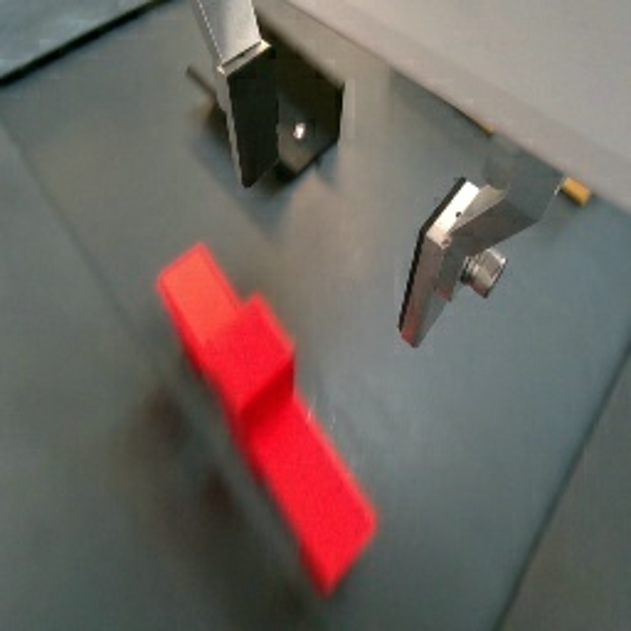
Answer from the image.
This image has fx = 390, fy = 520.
**From this vantage point, how far off is point <235, 333>? I need it in cm.**
Approx. 18 cm

**Which is farther out, point <353, 257> or point <373, 590>?**
Point <353, 257>

**Depth of point <580, 361> from the viewer? I need it in cm.**
Approx. 29 cm

**Taking 20 cm as the threshold, is point <523, 257> beyond it from the camera?**
Yes

**nearer the camera? point <457, 528> or point <287, 210>**
Point <457, 528>

